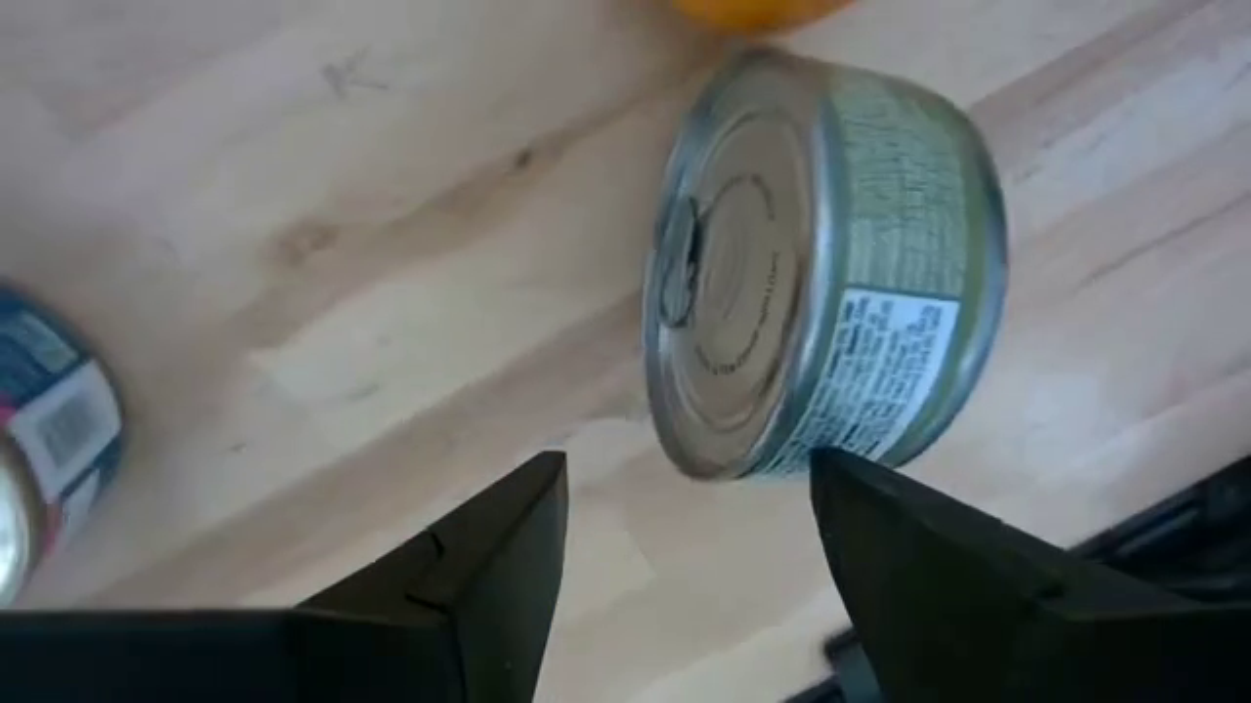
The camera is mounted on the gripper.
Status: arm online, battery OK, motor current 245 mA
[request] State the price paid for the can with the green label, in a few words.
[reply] Can't tell from the photo
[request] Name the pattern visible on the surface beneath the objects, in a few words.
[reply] Wood grain with knots
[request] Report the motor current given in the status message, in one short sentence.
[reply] The motor current is 245 mA.
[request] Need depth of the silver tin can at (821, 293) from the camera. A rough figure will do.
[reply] 10 centimetres
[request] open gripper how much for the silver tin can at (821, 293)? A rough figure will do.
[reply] 8 centimetres
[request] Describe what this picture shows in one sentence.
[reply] A short can with a pull tab and a green label lies on its side on a light wooden surface in front of dark gripper fingers, with part of a blue-labelled can at the left and part of an orange object at the top.
